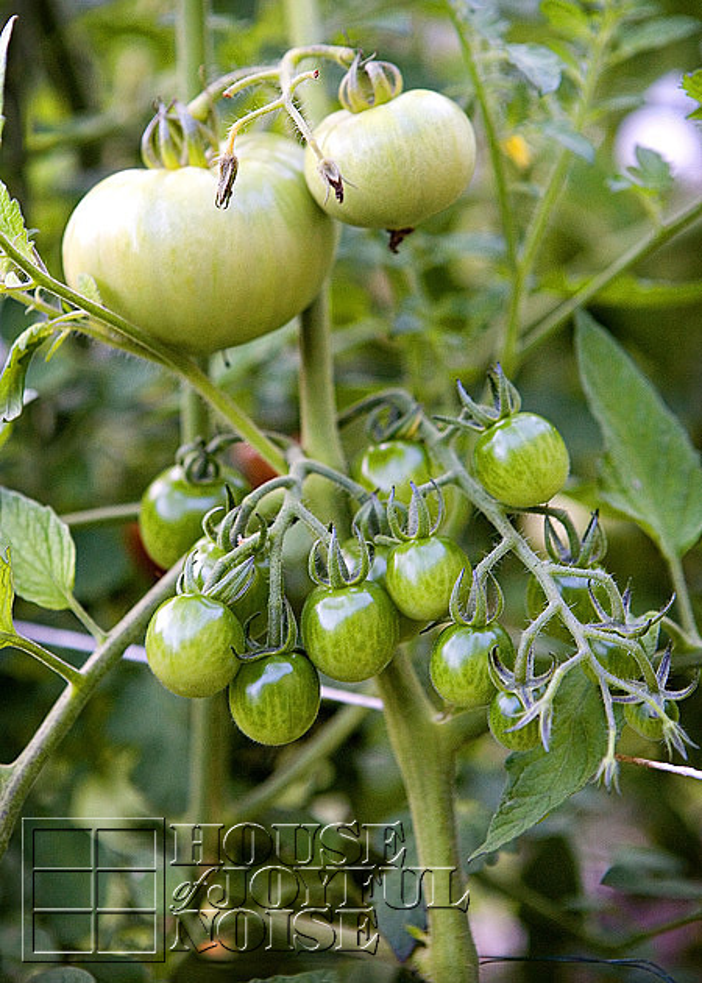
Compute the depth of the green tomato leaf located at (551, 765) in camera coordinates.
Approximately 38.3 centimetres

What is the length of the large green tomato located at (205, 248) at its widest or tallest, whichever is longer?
Approximately 7.5 centimetres

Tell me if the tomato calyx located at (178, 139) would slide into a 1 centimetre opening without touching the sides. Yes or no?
No

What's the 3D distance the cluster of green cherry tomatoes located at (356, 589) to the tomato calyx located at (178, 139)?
Approximately 14.2 centimetres

